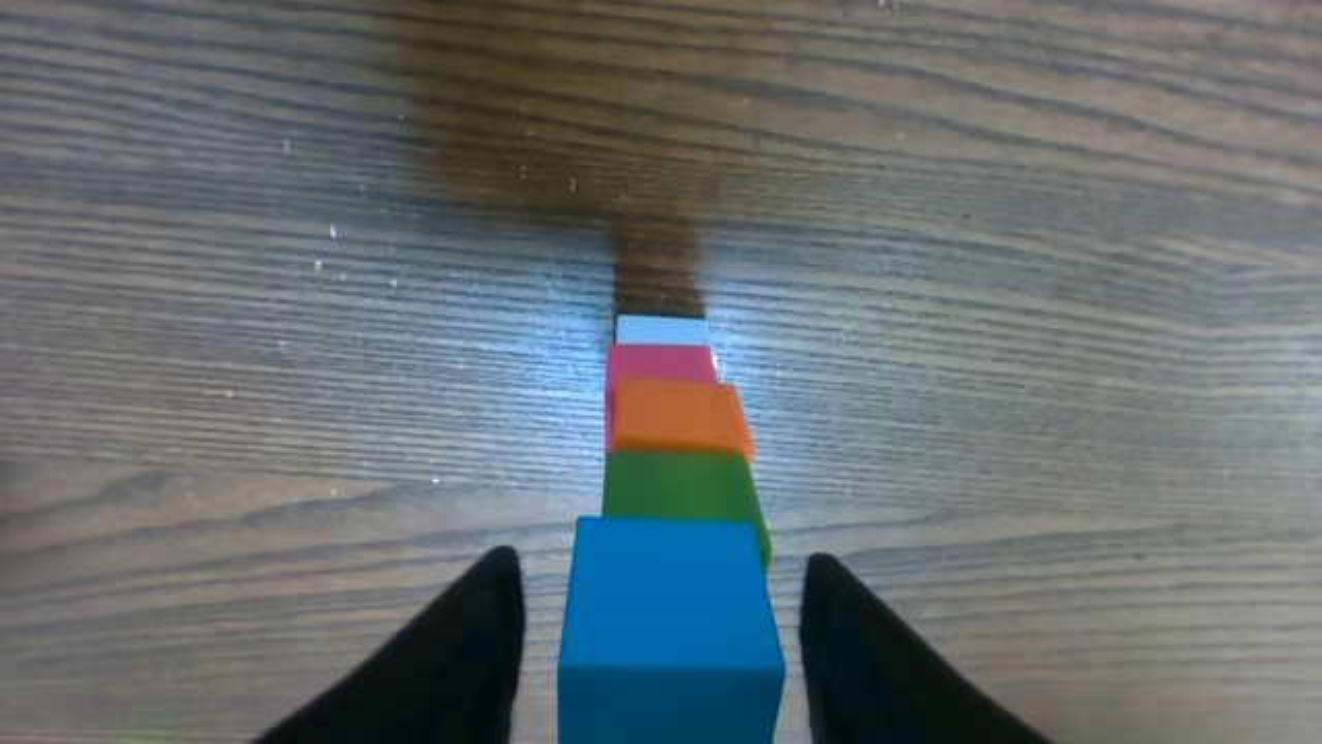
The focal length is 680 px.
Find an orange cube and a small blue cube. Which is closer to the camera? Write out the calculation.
Orange cube: pixel (676, 414), depth ≈ 12.8 cm
Small blue cube: pixel (672, 660), depth ≈ 7.5 cm
Comparison: 7.5 < 12.8
Answer: small blue cube
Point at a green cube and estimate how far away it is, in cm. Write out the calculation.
Position in the image: (664, 484)
Opposite edges: (609, 465), (760, 513)
Size in the image = √((760 − 609)² + (513 − 465)²) = 158 px
True size ≈ 2.7 cm
Distance = focal length × true size / size in the image = 680 × 2.7 / 158 = 11.6 cm
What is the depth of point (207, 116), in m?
0.169
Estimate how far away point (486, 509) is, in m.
0.222
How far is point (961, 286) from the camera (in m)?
0.195
